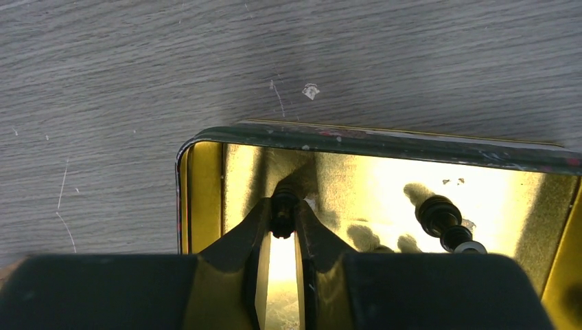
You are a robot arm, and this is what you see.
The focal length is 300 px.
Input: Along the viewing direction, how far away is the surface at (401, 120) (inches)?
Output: approx. 5.7 inches
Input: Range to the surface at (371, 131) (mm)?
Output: approx. 143 millimetres
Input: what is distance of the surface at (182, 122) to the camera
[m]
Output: approx. 0.161 metres
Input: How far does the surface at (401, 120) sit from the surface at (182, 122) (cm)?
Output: approx. 11.3 centimetres
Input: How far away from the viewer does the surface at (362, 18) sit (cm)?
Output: approx. 13.6 centimetres
